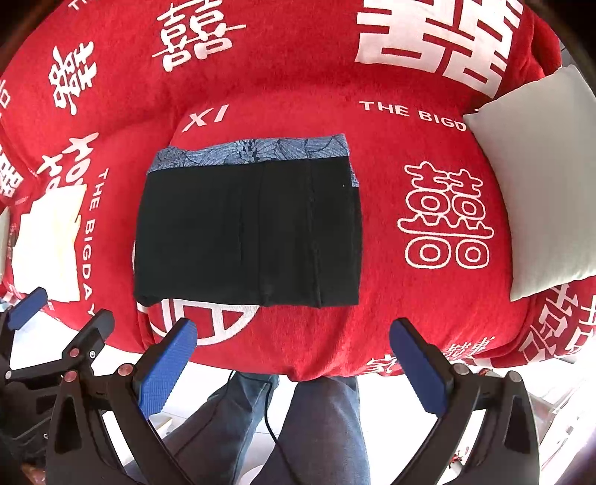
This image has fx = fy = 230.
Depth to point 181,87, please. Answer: ~333 millimeters
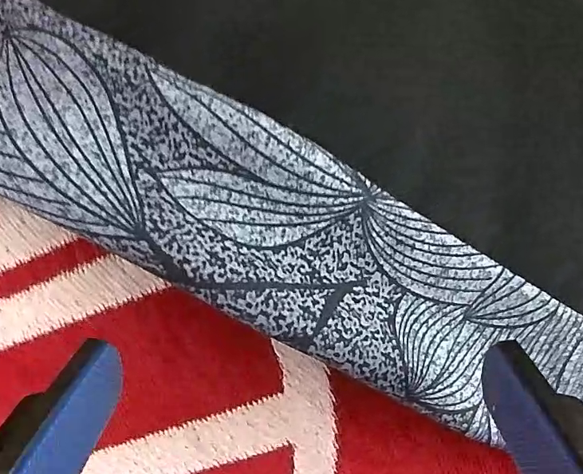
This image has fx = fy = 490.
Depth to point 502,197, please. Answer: ~176 millimeters
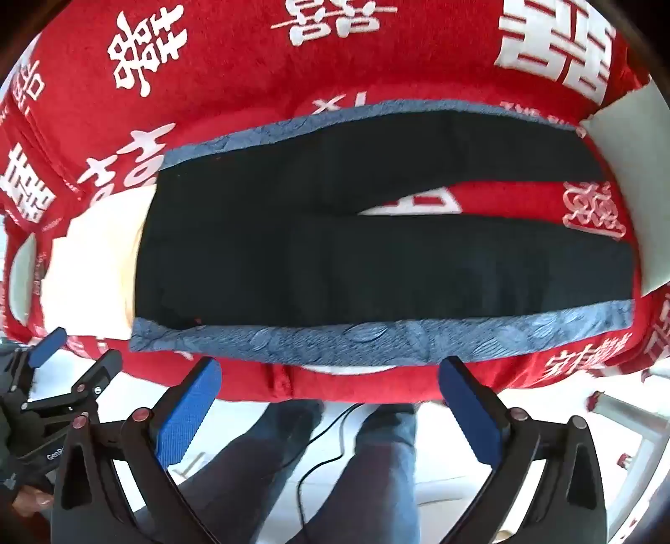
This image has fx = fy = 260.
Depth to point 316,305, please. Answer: ~294 millimeters
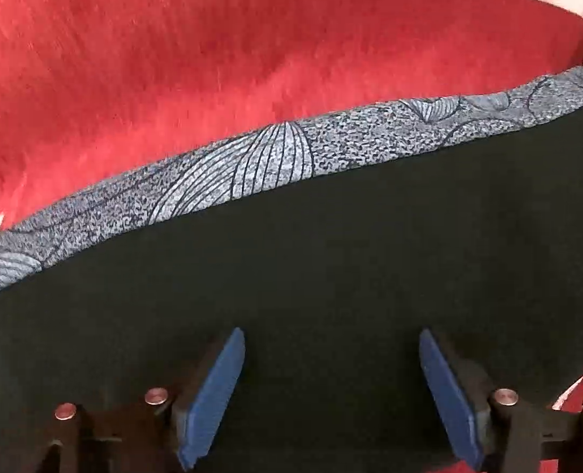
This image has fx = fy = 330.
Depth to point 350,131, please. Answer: ~160 millimeters
